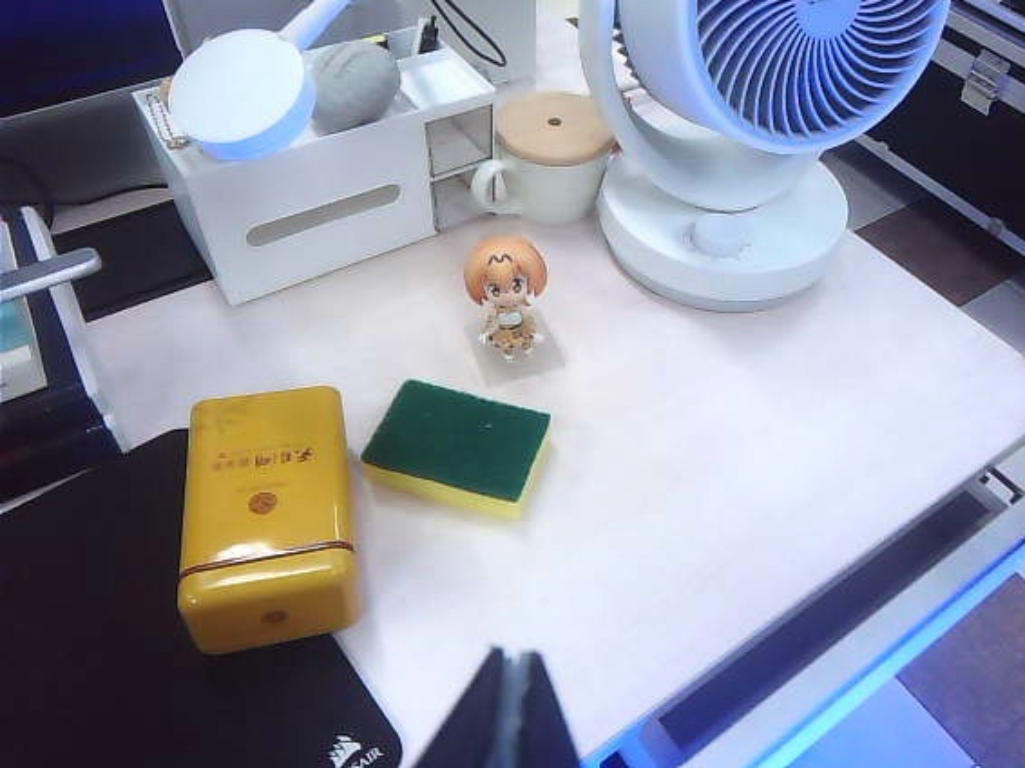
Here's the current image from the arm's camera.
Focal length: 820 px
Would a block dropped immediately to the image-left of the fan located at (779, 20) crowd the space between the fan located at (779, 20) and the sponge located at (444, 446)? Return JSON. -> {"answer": "yes"}
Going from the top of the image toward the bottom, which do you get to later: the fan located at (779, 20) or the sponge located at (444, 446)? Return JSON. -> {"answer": "the sponge"}
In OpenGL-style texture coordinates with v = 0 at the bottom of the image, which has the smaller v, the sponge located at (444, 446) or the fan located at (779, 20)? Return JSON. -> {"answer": "the sponge"}
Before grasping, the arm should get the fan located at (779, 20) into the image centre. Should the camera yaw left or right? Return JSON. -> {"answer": "right"}
